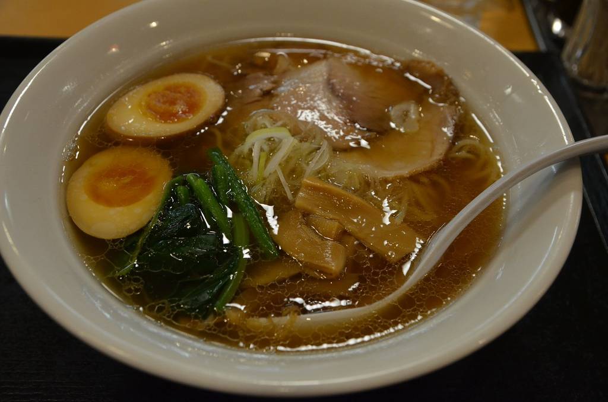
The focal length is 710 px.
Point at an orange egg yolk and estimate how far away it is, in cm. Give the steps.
Location: (119, 185)
Edges: (84, 190), (154, 180)
Size in pixels = sqrt((154 - 84)^2 + (190 - 180)^2) = 71 px
True size ≈ 2.9 cm
Depth = focal length * true size / size in pixels = 710 * 2.9 / 71 = 29.0 cm
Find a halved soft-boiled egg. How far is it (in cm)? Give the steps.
Location: (167, 107)
Edges: (107, 124), (222, 91)
Size in pixels = sqrt((222 - 107)^2 + (124 - 91)^2) = 120 px
True size ≈ 5.4 cm
Depth = focal length * true size / size in pixels = 710 * 5.4 / 120 = 32.0 cm
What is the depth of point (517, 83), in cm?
30.5
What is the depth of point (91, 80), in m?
0.311
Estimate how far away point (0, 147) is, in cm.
25.7
